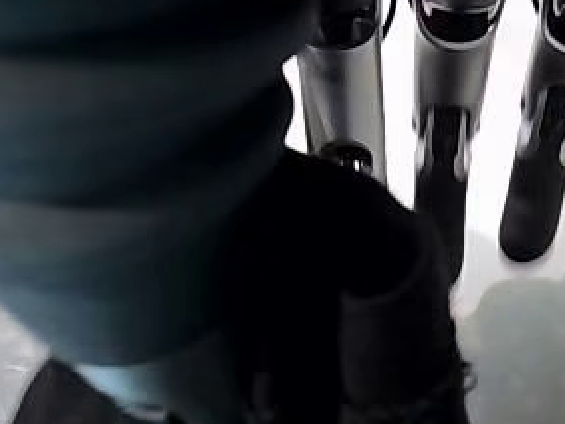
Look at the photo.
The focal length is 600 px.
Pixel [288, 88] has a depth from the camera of 3 inches.
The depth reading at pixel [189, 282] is 3 inches.
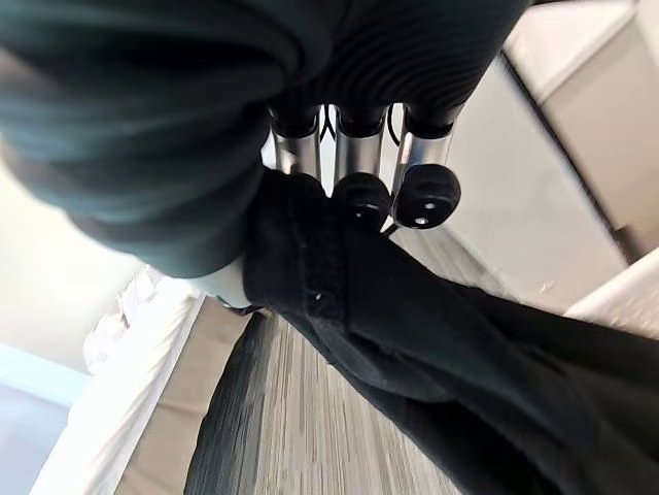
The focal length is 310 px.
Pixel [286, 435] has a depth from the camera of 28 inches.
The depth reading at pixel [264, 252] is 3 inches.
